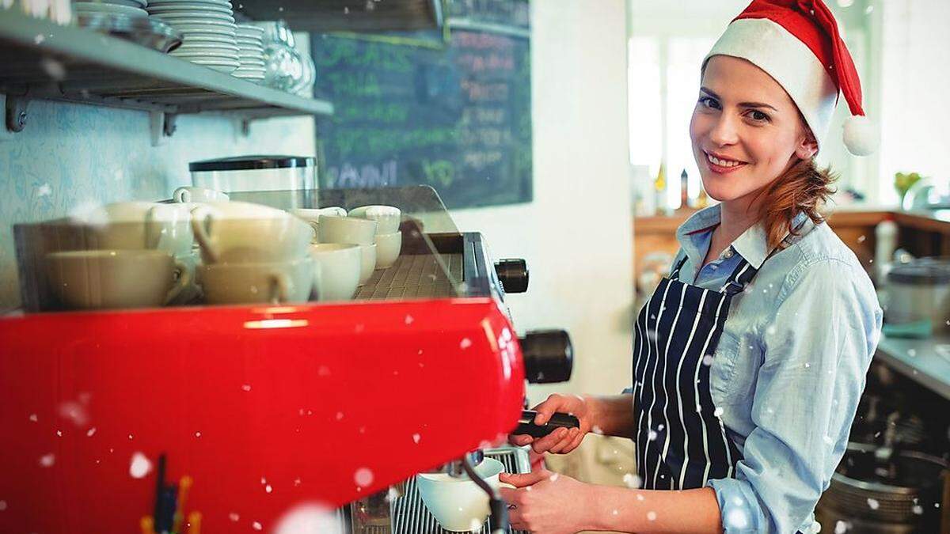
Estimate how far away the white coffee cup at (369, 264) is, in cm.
86.3
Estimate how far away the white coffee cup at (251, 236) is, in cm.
68.9
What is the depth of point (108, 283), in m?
0.669
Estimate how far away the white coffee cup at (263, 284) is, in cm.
67.6
